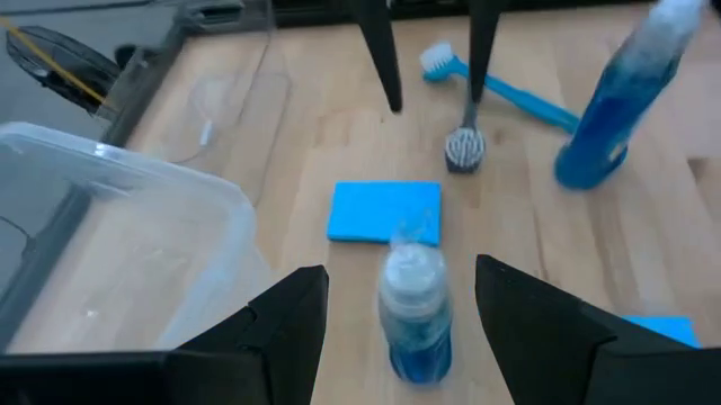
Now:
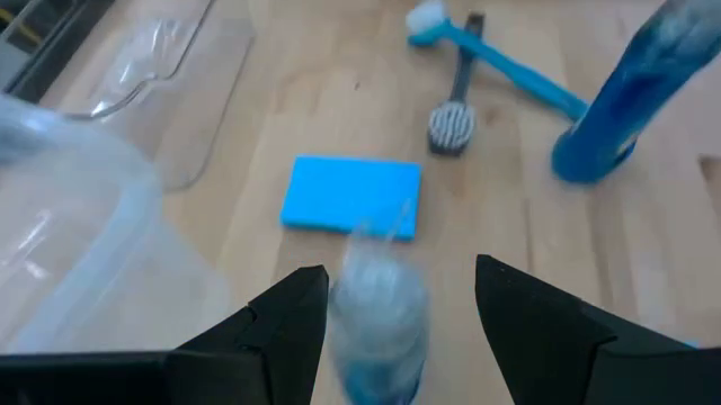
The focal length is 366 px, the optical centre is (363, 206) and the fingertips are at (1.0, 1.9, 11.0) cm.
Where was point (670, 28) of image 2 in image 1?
[629, 63]
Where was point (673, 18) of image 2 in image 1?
[628, 56]
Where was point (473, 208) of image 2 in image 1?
[489, 217]
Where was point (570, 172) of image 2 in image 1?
[571, 180]
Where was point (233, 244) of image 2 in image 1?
[289, 258]
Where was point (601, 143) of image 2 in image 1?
[592, 154]
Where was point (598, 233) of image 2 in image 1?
[599, 231]
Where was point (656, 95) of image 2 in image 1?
[630, 112]
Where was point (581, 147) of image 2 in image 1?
[577, 159]
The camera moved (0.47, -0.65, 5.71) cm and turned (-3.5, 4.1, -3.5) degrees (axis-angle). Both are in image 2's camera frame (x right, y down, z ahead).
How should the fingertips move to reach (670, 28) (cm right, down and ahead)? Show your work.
Same point in image 1: (629, 63)
Lens distortion: small
Without the rotation = (629, 63) rotated by (3.5, -4.1, 3.5) degrees = (605, 60)
Shift in x = 605 − 670 = -65 px
Pixels from centre = 605 − 363 = 242 px
Depth = (focal length × move right − pixels from centre × move ahead) ÷ shift = (366 × 0.47 − 242 × 5.71) ÷ (-65) = (172.02 − 1381.82) ÷ (-65) = -1209.8 ÷ (-65) = 18.6 cm
Right of the camera ≈ 15.8 cm
Down from the camera ≈ -9.1 cm
Offset = (right, down, depth) − fingertips = (15.8, -9.1, 18.6) − (1.0, 1.9, 11.0) = (14.8, -11.0, 7.6) cm
Is that point where the fingertips would close? no
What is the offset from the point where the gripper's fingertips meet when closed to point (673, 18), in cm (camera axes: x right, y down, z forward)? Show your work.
Same point in image 1: (628, 56)
Lens distortion: small
Without the rotation = (628, 56) rotated by (3.5, -4.1, 3.5) degrees = (605, 53)
Shift in x = 605 − 673 = -68 px
Pixels from centre = 605 − 363 = 242 px
Depth = (focal length × move right − pixels from centre × move ahead) ÷ shift = (366 × 0.47 − 242 × 5.71) ÷ (-68) = (172.02 − 1381.82) ÷ (-68) = -1209.8 ÷ (-68) = 17.8 cm
Right of the camera = (x − centre x) × depth ÷ focal length = (673 − 363) × 17.8 ÷ 366 = 15.1 cm
Down from the camera = (y − centre y) × depth ÷ focal length = (18 − 206) × 17.8 ÷ 366 = -9.1 cm
Offset = (right, down, depth) − fingertips = (15.1, -9.1, 17.8) − (1.0, 1.9, 11.0) = (14.1, -11.0, 6.8) cm
Is that point where the fingertips would close? no
